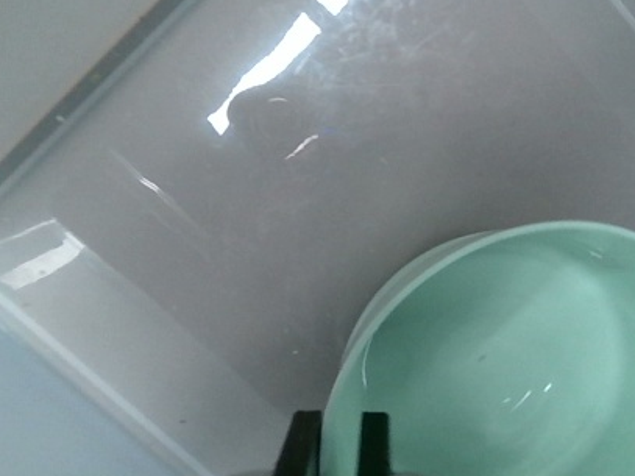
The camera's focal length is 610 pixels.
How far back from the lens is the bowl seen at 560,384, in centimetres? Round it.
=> 20 centimetres
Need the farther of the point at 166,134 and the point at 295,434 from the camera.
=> The point at 166,134
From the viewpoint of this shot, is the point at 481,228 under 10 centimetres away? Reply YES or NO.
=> NO
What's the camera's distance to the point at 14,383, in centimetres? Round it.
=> 20 centimetres
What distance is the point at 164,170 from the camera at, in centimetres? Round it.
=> 19 centimetres
